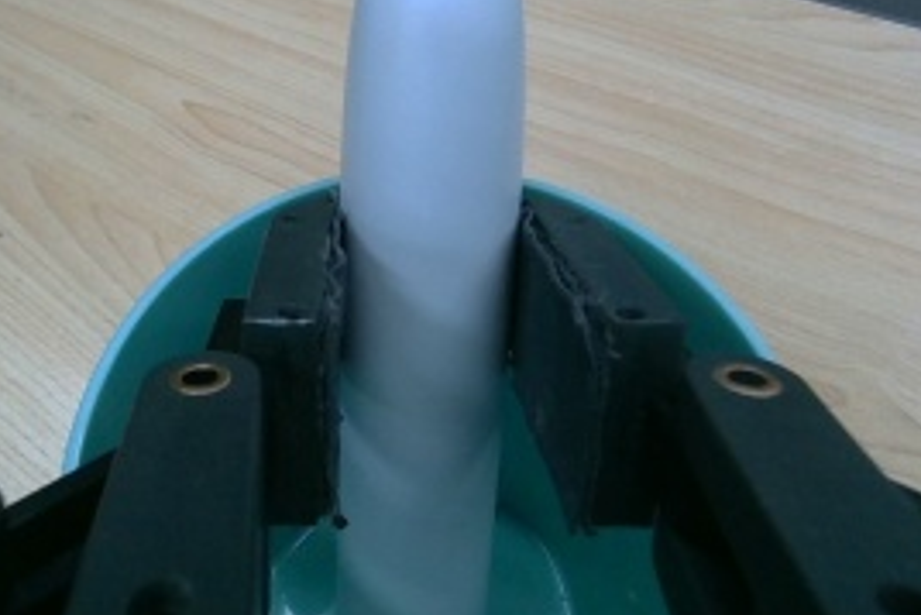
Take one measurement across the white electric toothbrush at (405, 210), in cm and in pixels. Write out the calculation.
Actual size: about 2.1 cm
Endpoints: (344, 208), (515, 214)
Size in pixels = sqrt((515 - 344)^2 + (214 - 208)^2) = 171 px
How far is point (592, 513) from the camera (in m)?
0.076
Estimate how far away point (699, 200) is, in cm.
24.1
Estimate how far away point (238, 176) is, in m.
0.254
